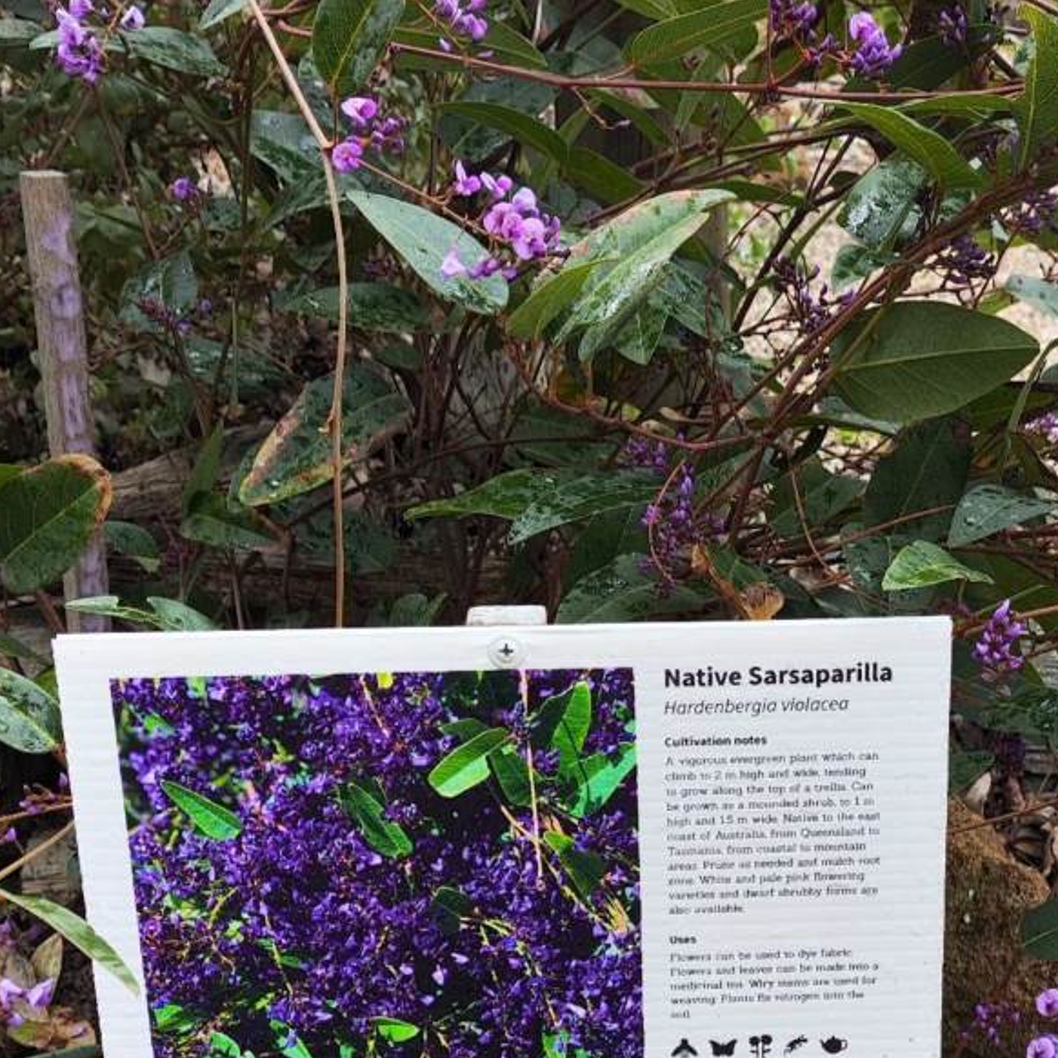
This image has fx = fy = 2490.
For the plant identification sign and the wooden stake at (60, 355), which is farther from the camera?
the wooden stake
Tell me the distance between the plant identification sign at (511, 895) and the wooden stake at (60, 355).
approximately 32.4 centimeters
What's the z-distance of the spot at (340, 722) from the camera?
approximately 81.3 centimeters
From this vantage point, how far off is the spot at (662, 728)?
approximately 81.6 centimeters
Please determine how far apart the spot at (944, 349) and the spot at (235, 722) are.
approximately 28.3 centimeters
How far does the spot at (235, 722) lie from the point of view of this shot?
approximately 81.3 centimeters
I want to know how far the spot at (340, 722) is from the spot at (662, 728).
approximately 10.5 centimeters
